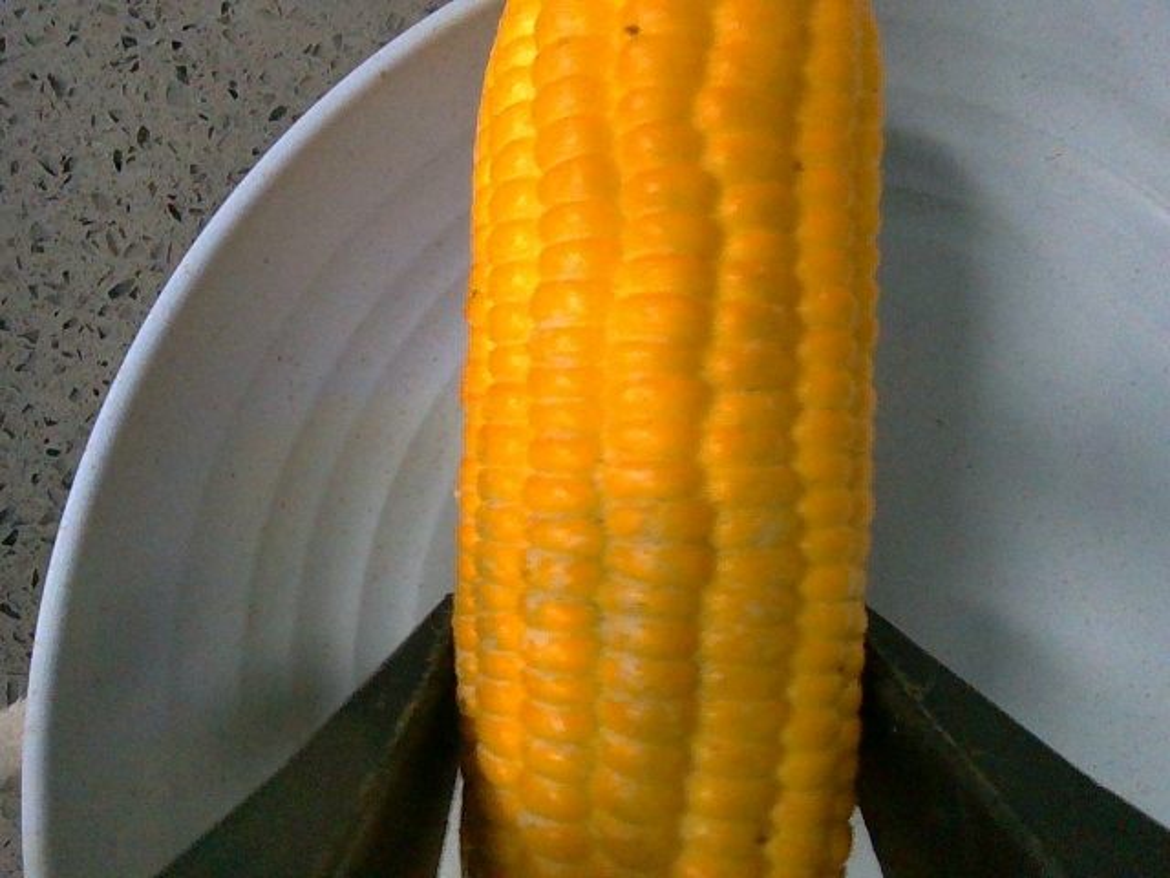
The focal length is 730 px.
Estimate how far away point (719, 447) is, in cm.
7.0
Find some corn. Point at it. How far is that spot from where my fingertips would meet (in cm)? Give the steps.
Where the fingertips would meet: pixel (642, 611), depth ≈ 10.0 cm
Corn: pixel (668, 507), depth ≈ 6.9 cm
Ahead = object depth - fingertip depth = 6.9 - 10.0 = -3.1 cm
Right of the fingertips ≈ 0.0 cm
Down from the fingertips ≈ -1.7 cm
Distance = √(ahead² + right² + down²) = √((-3.1)² + 0.0² + (-1.7)²) = 3.5 cm
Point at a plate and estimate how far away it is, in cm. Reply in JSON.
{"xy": [253, 540], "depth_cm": 10.0}
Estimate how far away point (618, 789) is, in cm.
7.0
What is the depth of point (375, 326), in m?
0.10
